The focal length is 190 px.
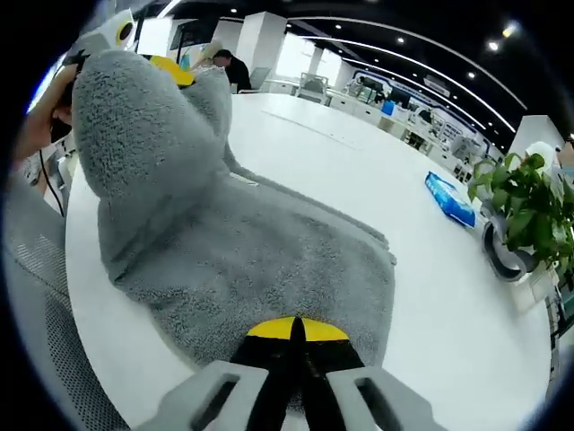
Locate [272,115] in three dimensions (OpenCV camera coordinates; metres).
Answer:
(-0.069, -0.352, 0.508)

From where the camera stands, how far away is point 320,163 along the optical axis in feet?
1.012

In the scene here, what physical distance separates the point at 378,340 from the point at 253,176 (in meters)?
0.218

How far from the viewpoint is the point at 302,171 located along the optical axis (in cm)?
27.6

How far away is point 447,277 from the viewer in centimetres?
18.6

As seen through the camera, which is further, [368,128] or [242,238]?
[368,128]

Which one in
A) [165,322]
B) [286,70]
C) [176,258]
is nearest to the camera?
[165,322]

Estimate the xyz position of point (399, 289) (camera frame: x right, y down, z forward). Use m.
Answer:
(0.105, 0.060, 0.161)

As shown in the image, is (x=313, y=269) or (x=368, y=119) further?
(x=368, y=119)

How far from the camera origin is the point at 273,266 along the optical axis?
13.2 cm

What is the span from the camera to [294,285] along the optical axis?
12.5cm

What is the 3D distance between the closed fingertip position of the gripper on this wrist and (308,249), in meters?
0.044

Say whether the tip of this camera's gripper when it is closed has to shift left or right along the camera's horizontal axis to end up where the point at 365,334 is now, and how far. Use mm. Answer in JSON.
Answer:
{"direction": "right", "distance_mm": 37}

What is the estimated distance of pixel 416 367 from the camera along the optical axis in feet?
0.341

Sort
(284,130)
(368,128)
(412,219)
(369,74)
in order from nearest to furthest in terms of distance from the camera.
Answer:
(412,219), (284,130), (368,128), (369,74)

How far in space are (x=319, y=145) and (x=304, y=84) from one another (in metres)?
2.681

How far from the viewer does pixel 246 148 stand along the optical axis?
298 millimetres

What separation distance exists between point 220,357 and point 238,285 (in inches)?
1.93

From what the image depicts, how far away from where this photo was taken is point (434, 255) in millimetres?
210

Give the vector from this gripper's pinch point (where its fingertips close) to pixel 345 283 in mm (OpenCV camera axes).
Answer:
(27, -15, 5)

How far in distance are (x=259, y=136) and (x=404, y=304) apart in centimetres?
37.7

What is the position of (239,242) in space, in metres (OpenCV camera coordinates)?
(-0.042, 0.011, 0.139)

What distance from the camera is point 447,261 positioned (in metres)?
0.207

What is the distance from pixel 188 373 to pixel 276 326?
6.6 centimetres

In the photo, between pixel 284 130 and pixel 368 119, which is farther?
pixel 368 119

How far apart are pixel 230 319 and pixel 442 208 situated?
0.440 metres

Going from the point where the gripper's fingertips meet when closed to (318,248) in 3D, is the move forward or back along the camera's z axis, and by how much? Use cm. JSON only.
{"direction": "forward", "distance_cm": 2.2}
